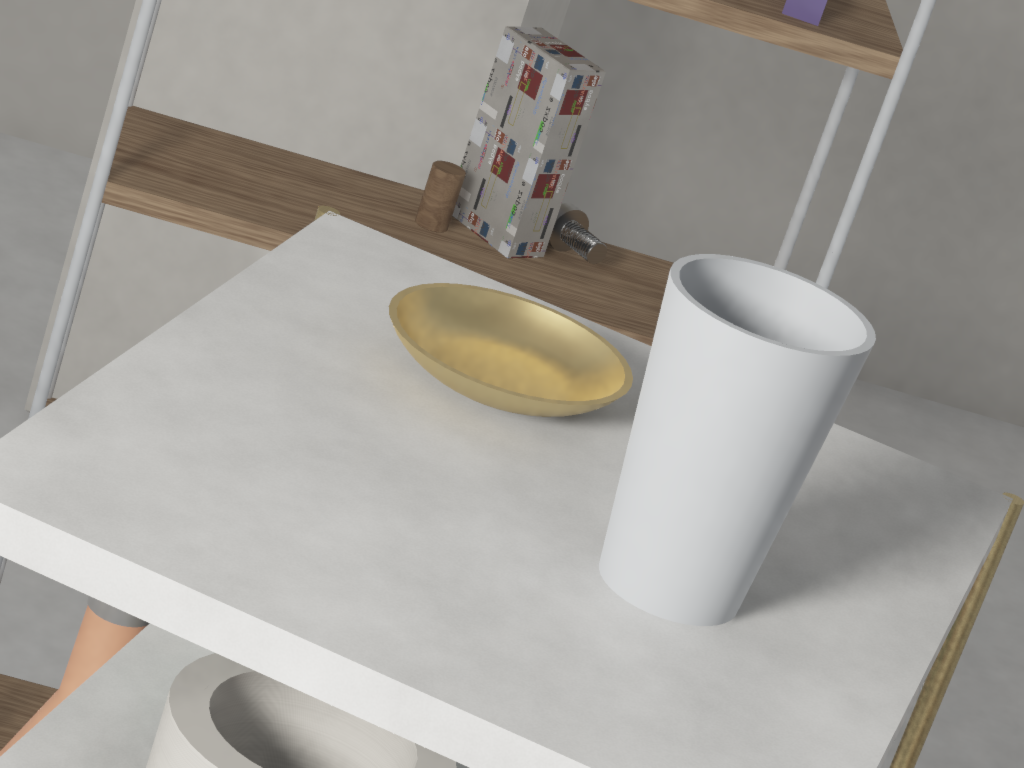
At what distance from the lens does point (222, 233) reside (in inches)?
97.62

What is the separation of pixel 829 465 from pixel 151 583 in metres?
0.322

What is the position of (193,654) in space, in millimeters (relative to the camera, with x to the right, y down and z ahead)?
(-124, 105, 1257)

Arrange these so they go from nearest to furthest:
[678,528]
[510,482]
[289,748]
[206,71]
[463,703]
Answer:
[463,703] < [678,528] < [510,482] < [289,748] < [206,71]

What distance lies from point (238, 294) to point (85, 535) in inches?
8.48

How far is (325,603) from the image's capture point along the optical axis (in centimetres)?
98.0

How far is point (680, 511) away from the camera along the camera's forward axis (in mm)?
1022

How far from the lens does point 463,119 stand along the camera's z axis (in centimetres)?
371.2

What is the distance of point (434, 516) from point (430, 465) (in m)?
0.038

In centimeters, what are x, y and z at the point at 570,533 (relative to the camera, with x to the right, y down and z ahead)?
(1.9, 5.0, 107.6)

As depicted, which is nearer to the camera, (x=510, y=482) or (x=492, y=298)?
(x=510, y=482)

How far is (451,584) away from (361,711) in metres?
0.073

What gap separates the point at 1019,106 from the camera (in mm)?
4746

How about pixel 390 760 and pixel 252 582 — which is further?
pixel 390 760

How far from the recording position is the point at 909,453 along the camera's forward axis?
471.9cm

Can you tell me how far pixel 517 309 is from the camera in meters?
1.202

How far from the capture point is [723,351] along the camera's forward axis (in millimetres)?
996
